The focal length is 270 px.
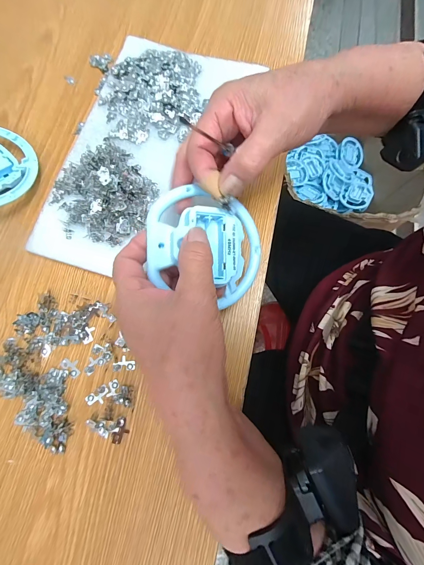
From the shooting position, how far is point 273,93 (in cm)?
18.8

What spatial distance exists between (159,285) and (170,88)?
26.0cm

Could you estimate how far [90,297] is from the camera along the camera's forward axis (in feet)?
0.891

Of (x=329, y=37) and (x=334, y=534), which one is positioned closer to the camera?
(x=334, y=534)

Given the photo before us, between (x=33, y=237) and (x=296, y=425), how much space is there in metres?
0.337

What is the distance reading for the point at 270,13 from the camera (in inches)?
15.21

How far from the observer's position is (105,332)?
26.2cm

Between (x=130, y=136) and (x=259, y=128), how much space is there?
18.5 cm

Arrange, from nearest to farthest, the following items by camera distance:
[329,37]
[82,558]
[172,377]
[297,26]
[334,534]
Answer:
1. [172,377]
2. [334,534]
3. [82,558]
4. [297,26]
5. [329,37]

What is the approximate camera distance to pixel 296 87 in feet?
0.610

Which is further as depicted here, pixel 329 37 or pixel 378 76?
pixel 329 37

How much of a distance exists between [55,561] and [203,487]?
0.177m

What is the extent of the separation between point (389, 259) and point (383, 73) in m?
0.155

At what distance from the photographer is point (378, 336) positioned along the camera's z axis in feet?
0.779

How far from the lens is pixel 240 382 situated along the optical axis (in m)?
0.256

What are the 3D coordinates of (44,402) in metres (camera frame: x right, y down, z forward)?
(-0.150, 0.107, 0.245)

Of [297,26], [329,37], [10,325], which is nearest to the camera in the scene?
[10,325]

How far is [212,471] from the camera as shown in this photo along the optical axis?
152 mm

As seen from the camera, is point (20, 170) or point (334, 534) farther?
point (20, 170)

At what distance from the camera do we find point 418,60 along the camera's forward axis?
8.25 inches

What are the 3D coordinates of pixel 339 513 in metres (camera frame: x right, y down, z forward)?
(0.087, 0.159, 0.187)

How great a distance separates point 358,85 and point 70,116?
0.314 m

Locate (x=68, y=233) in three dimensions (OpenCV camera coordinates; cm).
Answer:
(-14.6, -5.0, 27.8)
